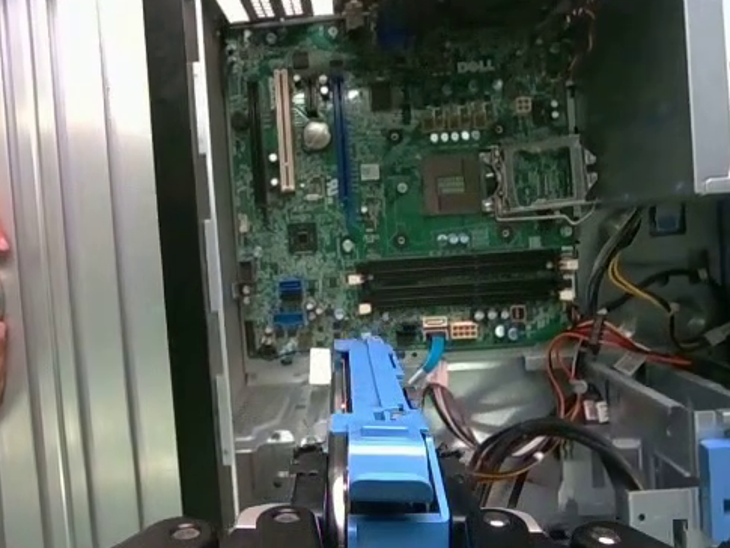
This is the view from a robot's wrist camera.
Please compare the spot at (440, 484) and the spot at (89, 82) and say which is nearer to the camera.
The spot at (440, 484)

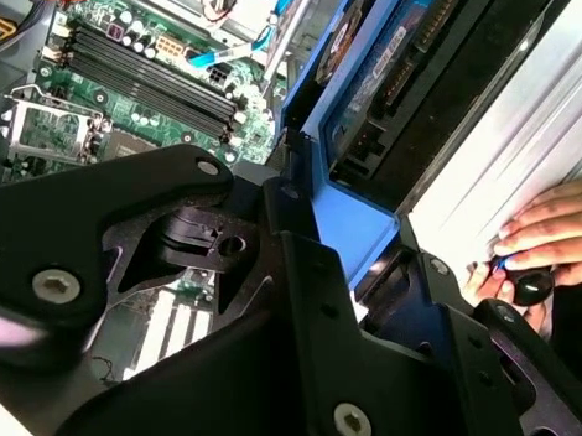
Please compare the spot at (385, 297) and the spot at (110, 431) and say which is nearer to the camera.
The spot at (110, 431)

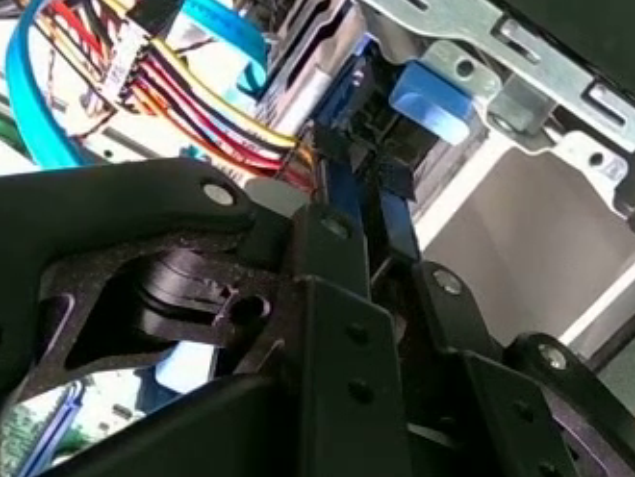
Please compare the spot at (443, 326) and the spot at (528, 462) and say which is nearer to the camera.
The spot at (528, 462)

